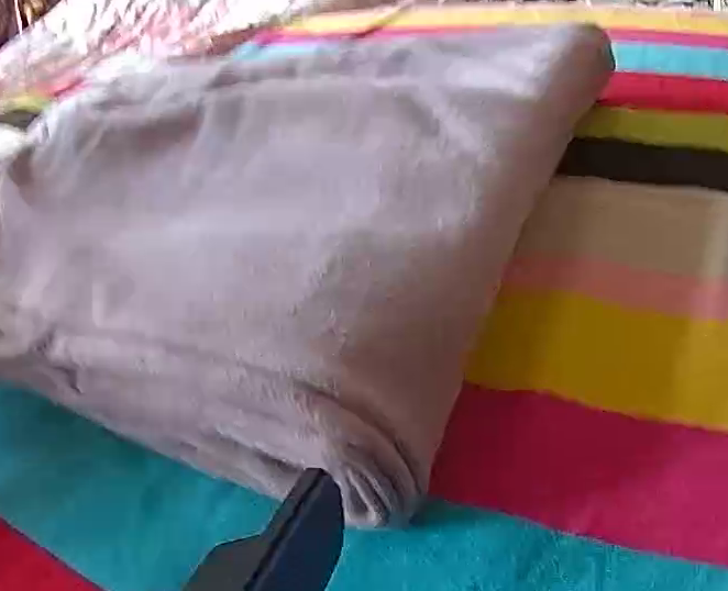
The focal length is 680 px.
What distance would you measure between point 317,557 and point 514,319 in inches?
5.04

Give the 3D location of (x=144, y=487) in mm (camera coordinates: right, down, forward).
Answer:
(-68, 55, 192)

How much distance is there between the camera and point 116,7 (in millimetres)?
1693

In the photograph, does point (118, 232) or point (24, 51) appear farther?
point (24, 51)

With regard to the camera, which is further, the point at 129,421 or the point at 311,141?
the point at 311,141

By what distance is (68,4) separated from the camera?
68.30 inches

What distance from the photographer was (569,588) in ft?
0.440

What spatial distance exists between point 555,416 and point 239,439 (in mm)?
84

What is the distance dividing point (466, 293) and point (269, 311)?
0.170ft

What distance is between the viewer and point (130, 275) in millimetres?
207

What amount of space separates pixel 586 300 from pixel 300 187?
10.0cm

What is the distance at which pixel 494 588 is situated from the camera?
0.140 m

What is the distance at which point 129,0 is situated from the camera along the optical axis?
1691 mm

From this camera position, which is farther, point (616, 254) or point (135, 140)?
point (135, 140)

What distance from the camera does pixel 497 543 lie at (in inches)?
5.86

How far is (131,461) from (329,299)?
8.9cm

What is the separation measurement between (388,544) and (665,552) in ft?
0.215

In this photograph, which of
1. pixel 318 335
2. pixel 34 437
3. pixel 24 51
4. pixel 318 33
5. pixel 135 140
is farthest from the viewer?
pixel 24 51

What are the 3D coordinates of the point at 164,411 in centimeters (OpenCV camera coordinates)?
(-5.6, 3.0, 17.8)

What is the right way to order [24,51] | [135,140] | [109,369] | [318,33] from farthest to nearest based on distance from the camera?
1. [24,51]
2. [318,33]
3. [135,140]
4. [109,369]

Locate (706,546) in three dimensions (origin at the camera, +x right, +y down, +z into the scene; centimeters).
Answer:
(7.4, 5.7, 13.1)

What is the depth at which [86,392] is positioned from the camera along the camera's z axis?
20.1 cm

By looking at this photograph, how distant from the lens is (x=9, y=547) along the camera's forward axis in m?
0.186
